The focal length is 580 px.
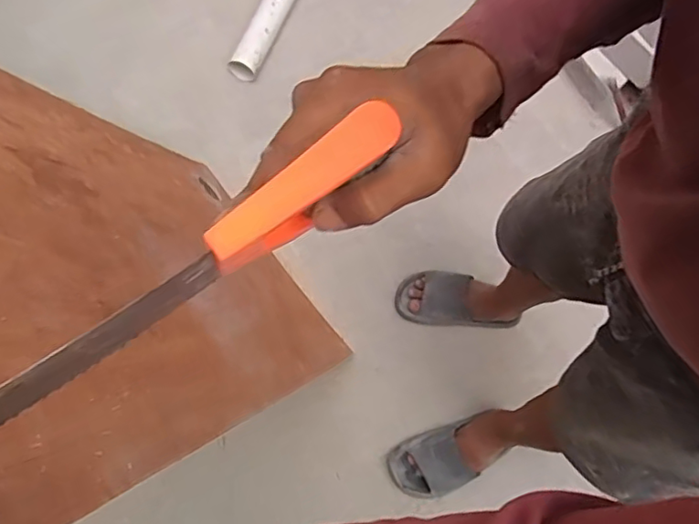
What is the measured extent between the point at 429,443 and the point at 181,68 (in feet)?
3.860

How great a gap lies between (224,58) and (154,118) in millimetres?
266

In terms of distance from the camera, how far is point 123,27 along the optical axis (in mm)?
1561

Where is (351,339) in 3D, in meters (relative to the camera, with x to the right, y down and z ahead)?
(-0.001, 0.194, 1.473)

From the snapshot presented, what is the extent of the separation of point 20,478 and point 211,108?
52.77 inches

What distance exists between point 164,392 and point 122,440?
11.5 cm

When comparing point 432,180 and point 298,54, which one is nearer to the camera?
point 432,180

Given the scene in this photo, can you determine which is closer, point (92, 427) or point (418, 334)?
point (92, 427)

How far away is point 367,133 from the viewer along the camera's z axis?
10.01 inches

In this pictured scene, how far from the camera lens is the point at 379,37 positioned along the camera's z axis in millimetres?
1761

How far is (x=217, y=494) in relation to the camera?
1243 mm

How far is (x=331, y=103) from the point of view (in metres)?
0.272

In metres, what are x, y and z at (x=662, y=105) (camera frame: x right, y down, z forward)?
(0.163, -0.083, 0.325)

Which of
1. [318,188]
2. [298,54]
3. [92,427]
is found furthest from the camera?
[298,54]

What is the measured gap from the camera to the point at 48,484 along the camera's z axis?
380 millimetres

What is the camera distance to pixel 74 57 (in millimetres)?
1498

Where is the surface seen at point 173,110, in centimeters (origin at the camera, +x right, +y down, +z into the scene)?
(-48.8, -41.7, 154.5)

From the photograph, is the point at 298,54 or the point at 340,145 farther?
the point at 298,54

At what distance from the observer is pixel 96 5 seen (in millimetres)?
1555

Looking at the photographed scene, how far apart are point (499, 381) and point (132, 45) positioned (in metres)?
1.322

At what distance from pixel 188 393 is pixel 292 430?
2.562 feet

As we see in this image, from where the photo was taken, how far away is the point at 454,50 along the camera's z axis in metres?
0.332

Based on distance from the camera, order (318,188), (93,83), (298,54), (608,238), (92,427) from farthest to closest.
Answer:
(298,54), (93,83), (608,238), (92,427), (318,188)
